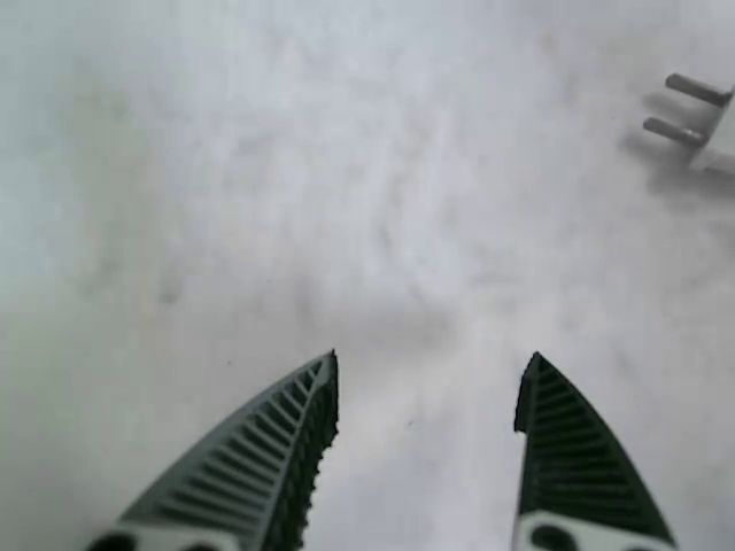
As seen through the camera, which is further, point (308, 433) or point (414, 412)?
point (414, 412)

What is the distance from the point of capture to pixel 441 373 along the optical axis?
5.27 inches

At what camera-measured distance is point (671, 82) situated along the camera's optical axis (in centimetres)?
11.9

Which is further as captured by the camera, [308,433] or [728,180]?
[728,180]

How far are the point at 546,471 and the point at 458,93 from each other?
3.51 inches

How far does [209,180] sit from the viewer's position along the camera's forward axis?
14.1cm

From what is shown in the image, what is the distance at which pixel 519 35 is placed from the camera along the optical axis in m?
0.129

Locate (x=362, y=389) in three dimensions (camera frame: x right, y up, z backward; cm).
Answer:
(0.2, -3.1, -13.6)

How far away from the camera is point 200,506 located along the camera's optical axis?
3.13 inches

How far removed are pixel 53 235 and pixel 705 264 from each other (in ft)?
0.561

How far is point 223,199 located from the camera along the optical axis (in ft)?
0.463

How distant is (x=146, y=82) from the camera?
5.62 inches

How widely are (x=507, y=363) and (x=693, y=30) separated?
0.300 feet

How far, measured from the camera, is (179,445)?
5.61 inches

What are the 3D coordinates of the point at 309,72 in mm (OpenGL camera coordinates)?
(-12, 51, -137)

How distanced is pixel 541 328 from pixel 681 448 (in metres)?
0.045

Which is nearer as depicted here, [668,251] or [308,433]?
[308,433]

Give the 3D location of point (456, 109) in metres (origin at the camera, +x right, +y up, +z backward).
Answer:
(0.025, 0.040, -0.132)

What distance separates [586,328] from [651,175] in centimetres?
4.0

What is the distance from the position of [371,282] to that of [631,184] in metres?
0.068

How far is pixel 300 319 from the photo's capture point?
0.455ft
